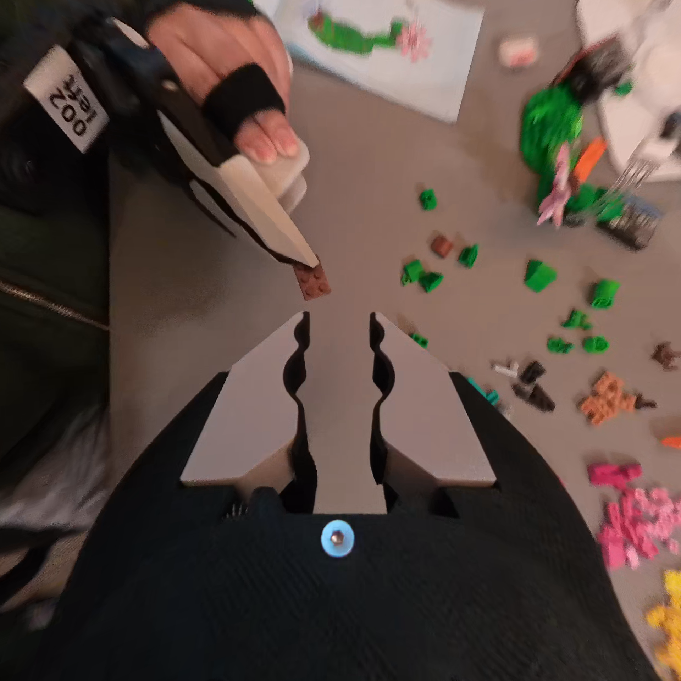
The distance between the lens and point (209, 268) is 24.2cm.
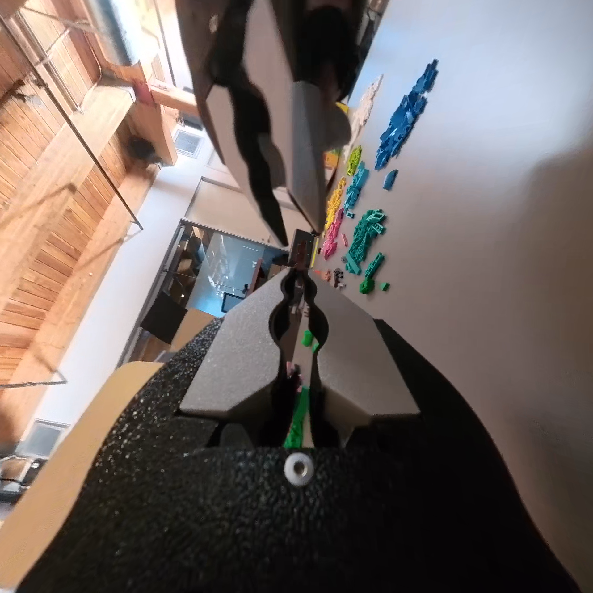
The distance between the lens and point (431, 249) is 17.6cm.
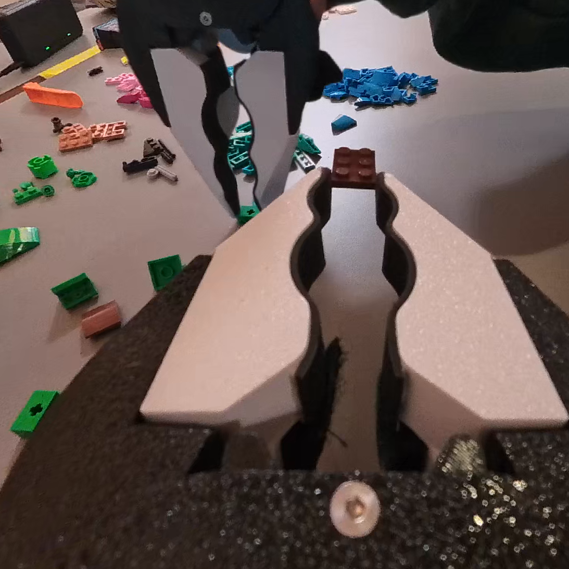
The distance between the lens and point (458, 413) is 6.5cm.
